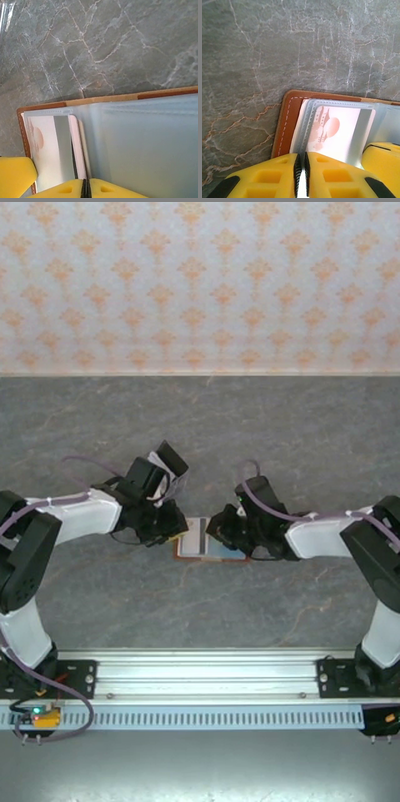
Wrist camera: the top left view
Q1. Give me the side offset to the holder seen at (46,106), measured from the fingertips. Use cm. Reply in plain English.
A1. Approximately 2.2 centimeters left.

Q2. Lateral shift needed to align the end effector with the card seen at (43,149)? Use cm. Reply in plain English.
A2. That's 2.5 centimeters left.

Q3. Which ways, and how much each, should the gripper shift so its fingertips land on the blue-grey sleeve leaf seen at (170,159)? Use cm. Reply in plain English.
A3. Approximately 2.6 centimeters right, 2.9 centimeters up and 1.6 centimeters back.

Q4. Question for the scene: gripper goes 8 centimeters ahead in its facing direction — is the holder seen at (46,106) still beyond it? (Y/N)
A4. N

